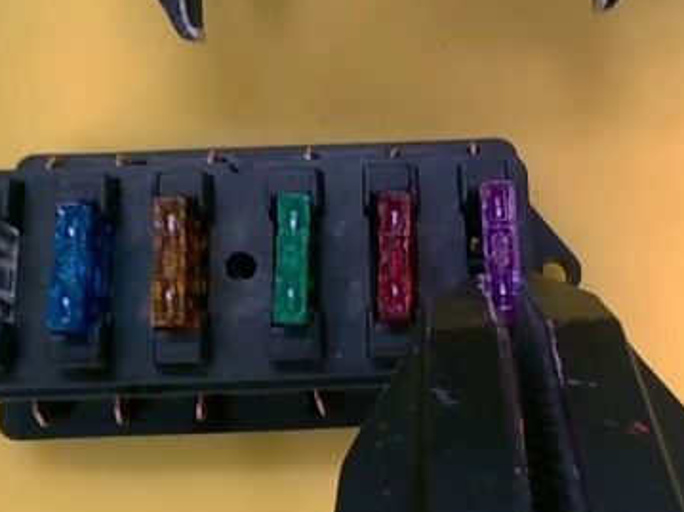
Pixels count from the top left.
Which sits further from the lens, the fuse box at 239,284 or pixel 107,86?
=> pixel 107,86
Which sits further from the lens, pixel 86,77 or pixel 353,254?
=> pixel 86,77
Which sits further from the lens, pixel 366,284 or pixel 362,134?
=> pixel 362,134
Pixel 44,404: more than 2 inches from the lens or not? Answer yes or no.
=> yes
depth of pixel 309,436
Roughly is fine. Spell it out.
=> six inches
Could you work out the distance between pixel 366,284 and pixel 44,404? Roughly is fine. Spell it out.
=> two inches
